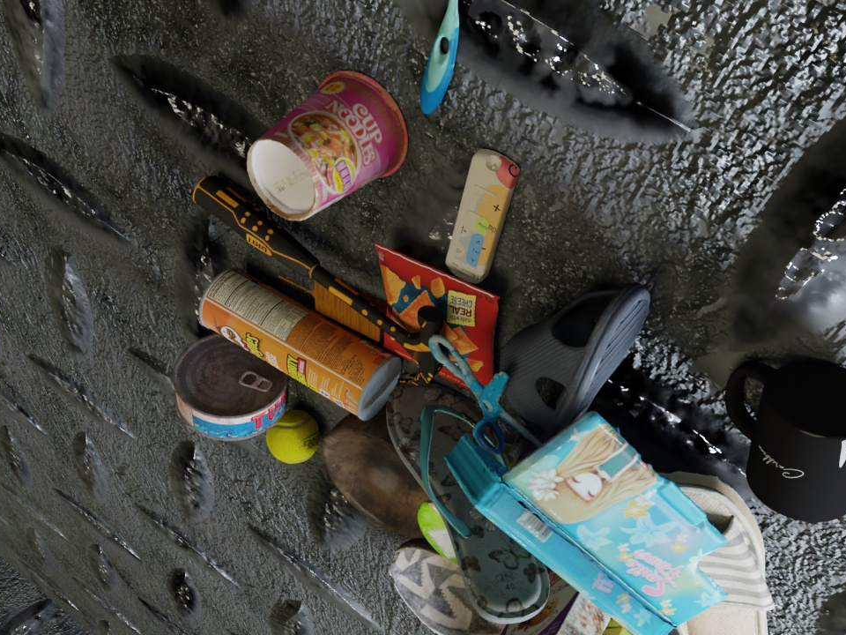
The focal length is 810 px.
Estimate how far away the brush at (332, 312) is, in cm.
83.7
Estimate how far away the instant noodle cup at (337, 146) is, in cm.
65.8
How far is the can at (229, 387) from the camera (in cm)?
94.0
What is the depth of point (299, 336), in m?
0.826
